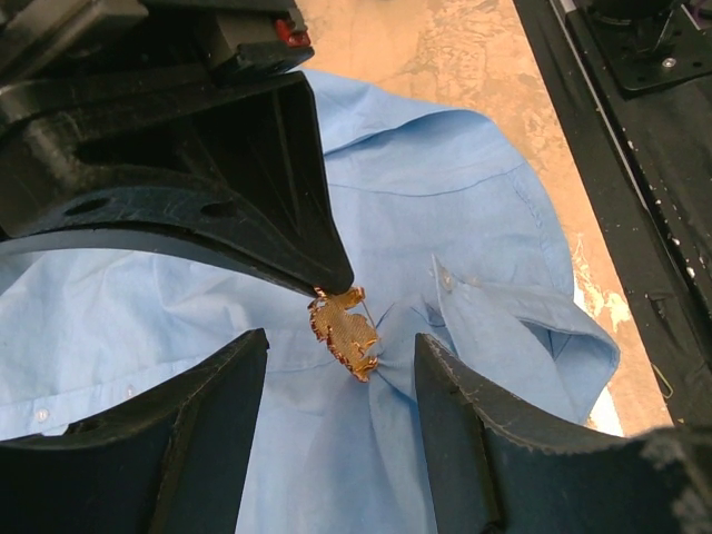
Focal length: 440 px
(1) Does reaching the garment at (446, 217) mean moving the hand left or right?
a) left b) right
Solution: b
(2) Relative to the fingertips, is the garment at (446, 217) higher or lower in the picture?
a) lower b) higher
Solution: b
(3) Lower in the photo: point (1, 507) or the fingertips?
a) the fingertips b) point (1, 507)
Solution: b
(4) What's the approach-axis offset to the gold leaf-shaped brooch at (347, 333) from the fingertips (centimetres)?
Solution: 0.8 centimetres
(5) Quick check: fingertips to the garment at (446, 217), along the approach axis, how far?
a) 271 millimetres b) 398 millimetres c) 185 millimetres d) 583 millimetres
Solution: c
